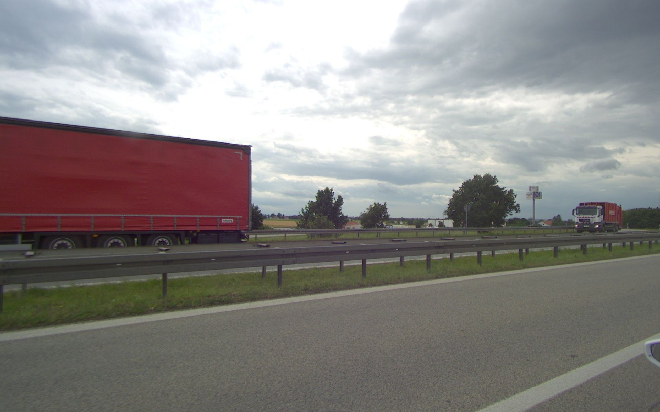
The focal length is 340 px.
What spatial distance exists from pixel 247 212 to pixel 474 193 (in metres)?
53.5

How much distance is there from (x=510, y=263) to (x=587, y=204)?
3889 cm

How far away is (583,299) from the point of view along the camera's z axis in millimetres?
5549

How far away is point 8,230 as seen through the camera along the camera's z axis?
954cm

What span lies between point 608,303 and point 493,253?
552 centimetres

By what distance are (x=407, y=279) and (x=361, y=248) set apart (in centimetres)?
111

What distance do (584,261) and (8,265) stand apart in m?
12.7

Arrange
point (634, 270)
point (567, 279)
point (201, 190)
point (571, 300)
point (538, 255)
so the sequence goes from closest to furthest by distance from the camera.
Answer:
1. point (571, 300)
2. point (567, 279)
3. point (634, 270)
4. point (538, 255)
5. point (201, 190)

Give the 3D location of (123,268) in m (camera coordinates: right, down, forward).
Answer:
(-3.04, 0.84, 4.94)

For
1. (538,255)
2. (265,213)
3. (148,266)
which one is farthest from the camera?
(265,213)

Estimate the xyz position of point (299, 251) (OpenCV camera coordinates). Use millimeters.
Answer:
(-636, 784, 6451)

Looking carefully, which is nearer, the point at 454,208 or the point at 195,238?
the point at 195,238

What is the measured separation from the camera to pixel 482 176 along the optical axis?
187 ft

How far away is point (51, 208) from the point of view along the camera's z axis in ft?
32.0

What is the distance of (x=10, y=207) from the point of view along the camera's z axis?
30.6 ft

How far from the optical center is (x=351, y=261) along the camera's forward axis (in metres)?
9.10

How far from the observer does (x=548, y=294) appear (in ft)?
19.2

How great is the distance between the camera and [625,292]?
611 centimetres

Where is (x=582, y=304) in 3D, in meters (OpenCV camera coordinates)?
(3.90, 1.44, 5.29)

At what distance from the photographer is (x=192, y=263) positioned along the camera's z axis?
5.43m

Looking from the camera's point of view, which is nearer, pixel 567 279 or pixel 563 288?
pixel 563 288

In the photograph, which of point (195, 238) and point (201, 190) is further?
point (201, 190)

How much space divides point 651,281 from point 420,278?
15.9 ft
